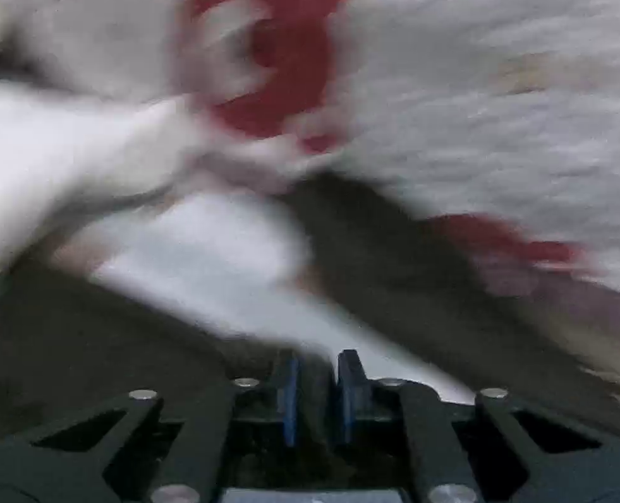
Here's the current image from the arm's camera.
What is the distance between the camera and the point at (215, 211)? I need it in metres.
0.477 m
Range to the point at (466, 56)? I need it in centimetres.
38.5 cm
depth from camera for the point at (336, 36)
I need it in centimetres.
43.0 cm
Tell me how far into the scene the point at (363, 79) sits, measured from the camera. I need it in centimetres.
43.7 cm
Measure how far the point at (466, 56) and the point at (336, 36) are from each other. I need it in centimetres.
12.9 cm
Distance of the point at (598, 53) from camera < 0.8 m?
yes
